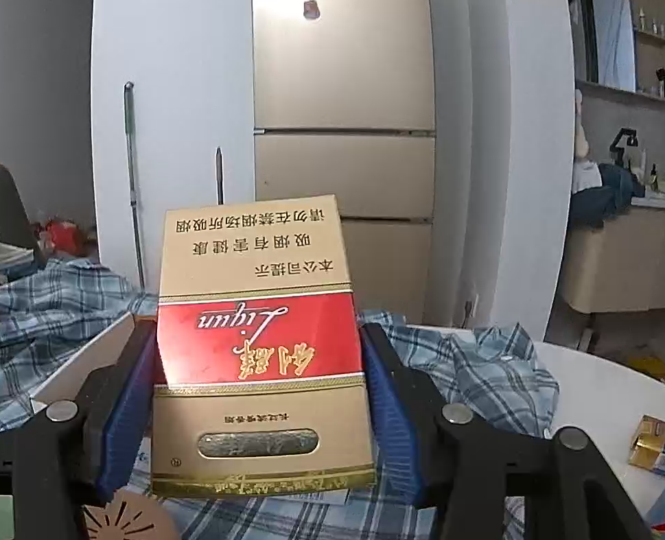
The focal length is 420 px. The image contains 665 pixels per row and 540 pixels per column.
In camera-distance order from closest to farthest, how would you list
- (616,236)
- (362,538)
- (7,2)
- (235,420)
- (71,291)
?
(235,420) < (362,538) < (71,291) < (616,236) < (7,2)

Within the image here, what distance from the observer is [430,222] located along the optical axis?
120.5 centimetres

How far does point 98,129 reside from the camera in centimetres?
166.2

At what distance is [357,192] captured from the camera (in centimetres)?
119.1

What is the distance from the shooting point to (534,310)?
1.35m

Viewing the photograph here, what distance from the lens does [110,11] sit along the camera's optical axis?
4.833 feet

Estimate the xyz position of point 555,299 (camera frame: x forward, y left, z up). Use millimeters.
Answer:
(1441, -851, -131)

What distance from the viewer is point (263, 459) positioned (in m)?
0.09

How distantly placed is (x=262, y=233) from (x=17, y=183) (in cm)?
333.0

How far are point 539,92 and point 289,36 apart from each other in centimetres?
78.7

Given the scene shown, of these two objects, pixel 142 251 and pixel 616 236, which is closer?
pixel 616 236

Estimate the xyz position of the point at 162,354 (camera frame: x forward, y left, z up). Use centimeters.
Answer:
(10.3, 4.4, -2.3)

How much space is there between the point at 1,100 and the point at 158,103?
1.71m

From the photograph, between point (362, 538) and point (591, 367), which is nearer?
point (362, 538)

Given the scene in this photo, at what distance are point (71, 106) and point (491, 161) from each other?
330.1cm

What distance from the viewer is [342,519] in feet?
0.81

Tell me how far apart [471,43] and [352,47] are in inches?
28.64

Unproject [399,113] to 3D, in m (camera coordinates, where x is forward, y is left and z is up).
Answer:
(1.112, -0.197, 0.427)

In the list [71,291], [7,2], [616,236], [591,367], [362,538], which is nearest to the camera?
[362,538]

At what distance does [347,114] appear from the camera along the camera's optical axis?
1.12m

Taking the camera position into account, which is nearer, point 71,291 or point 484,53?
point 71,291

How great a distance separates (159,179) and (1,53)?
193.6 cm

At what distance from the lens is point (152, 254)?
1.84 m
